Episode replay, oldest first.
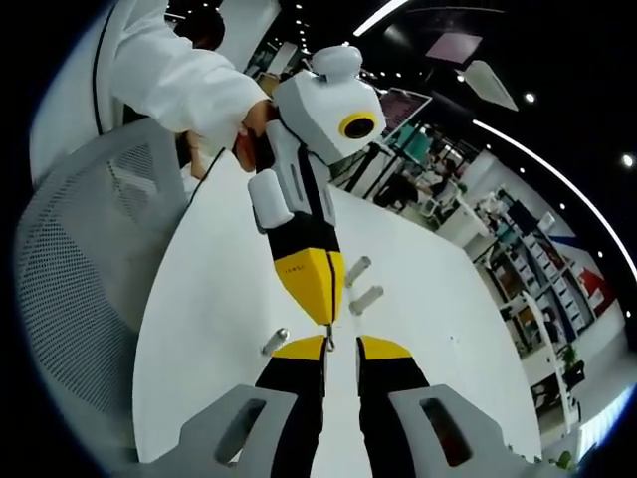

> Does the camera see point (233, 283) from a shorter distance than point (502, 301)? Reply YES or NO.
YES
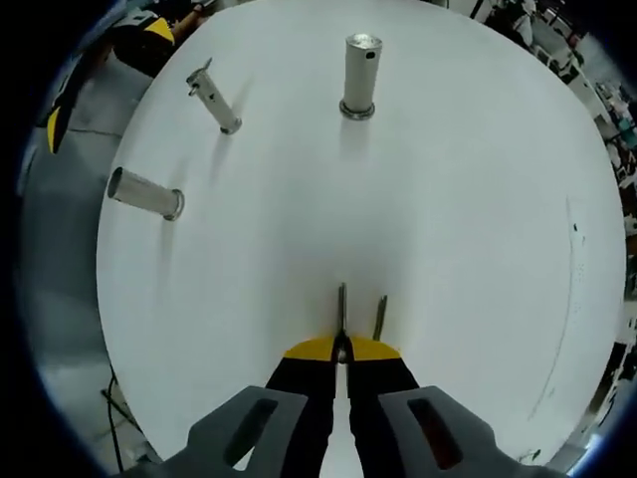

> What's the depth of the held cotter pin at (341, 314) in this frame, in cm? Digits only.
12.1
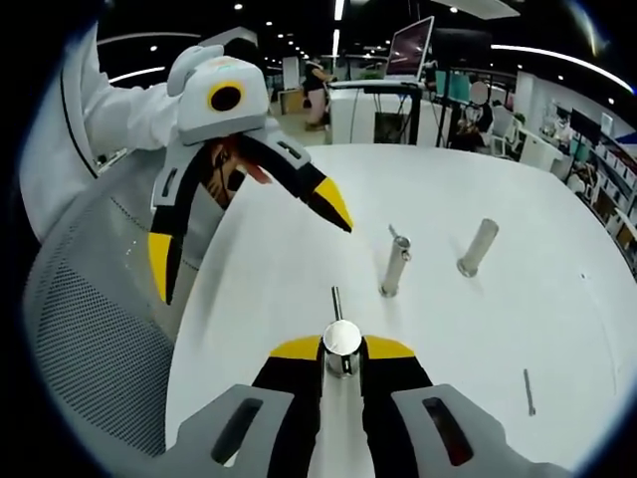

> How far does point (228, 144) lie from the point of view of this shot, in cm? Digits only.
16.8
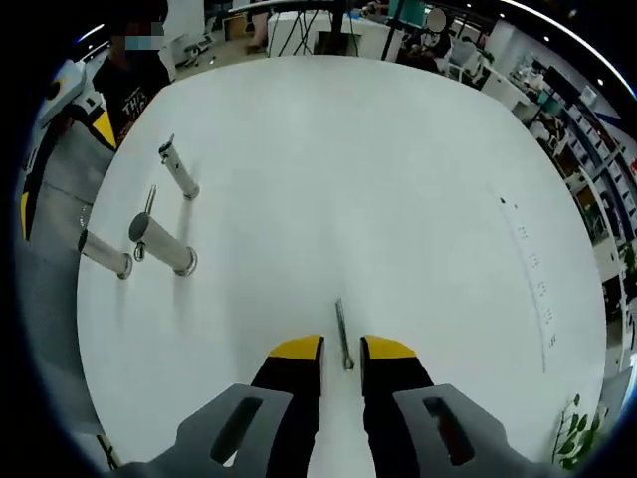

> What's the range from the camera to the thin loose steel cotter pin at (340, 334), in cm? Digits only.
13.8
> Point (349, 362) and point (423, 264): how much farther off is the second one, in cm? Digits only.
3.8
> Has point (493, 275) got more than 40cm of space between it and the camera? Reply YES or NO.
NO
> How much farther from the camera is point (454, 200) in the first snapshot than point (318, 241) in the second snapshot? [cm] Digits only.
305.0
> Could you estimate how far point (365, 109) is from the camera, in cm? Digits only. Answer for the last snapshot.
25.7
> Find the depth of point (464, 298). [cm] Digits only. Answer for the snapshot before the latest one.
17.5
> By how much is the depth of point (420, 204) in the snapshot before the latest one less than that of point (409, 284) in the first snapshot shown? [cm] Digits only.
19.3
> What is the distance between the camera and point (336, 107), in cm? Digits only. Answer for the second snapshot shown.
13.5
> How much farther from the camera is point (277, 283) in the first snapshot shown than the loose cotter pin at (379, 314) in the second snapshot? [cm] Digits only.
18.3
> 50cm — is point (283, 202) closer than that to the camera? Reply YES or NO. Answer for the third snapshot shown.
YES
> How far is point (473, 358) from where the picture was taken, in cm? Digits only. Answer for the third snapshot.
13.0
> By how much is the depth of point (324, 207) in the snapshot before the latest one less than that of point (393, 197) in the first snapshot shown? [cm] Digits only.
222.3
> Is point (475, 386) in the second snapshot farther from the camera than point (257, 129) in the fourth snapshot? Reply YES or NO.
NO
